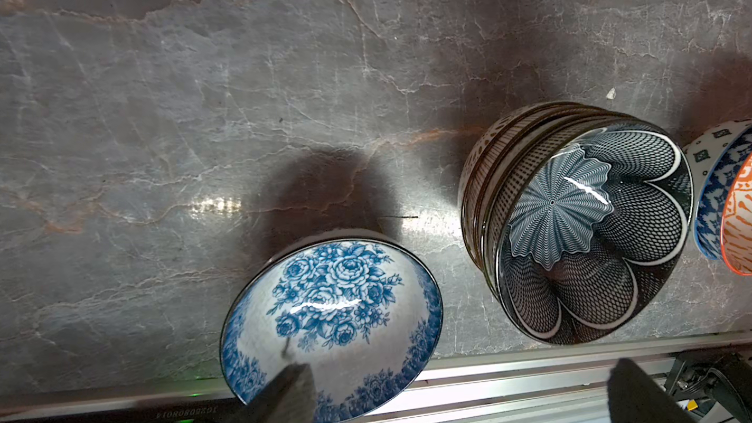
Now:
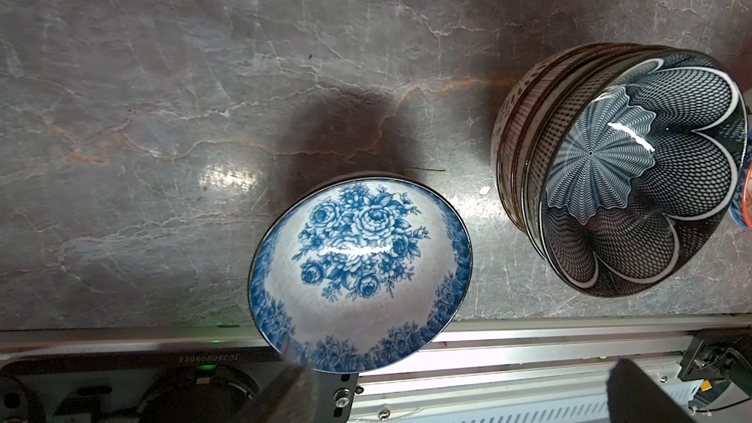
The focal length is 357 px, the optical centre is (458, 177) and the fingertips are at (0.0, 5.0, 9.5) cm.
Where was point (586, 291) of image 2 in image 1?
[548, 341]
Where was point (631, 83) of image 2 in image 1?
[583, 142]
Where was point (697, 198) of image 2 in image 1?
[652, 244]
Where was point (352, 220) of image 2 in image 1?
[326, 271]
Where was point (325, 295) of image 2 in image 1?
[301, 345]
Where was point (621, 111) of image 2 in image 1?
[579, 163]
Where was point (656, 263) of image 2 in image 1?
[617, 308]
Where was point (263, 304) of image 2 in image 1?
[236, 364]
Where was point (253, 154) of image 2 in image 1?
[226, 214]
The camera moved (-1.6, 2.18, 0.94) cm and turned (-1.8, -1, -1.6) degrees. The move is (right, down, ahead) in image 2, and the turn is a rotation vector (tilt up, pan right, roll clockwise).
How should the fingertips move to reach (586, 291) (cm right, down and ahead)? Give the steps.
Same point in image 1: (548, 341)
Lens distortion: small, but non-square pixels can throw off triangulation
Estimated depth: about 17.3 cm
Right of the camera: about 6.2 cm
Down from the camera: about 5.2 cm
Offset = (right, down, depth) - fingertips = (6.2, 5.2, 17.3) - (0.0, 5.0, 9.5) = (6.2, 0.2, 7.8) cm
Between the fingers? no
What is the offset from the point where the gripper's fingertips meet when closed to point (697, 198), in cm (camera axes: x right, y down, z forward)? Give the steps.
Same point in image 1: (652, 244)
Lens distortion: small, but non-square pixels can throw off triangulation
Estimated depth: about 19.3 cm
Right of the camera = (x - centre x) * depth / focal length = (697 - 458) * 19.3 / 357 = 12.9 cm
Down from the camera = (y - centre y) * depth / focal length = (198 - 177) * 19.3 / 357 = 1.1 cm
Offset = (right, down, depth) - fingertips = (12.9, 1.1, 19.3) - (0.0, 5.0, 9.5) = (12.9, -3.9, 9.8) cm
Between the fingers? no
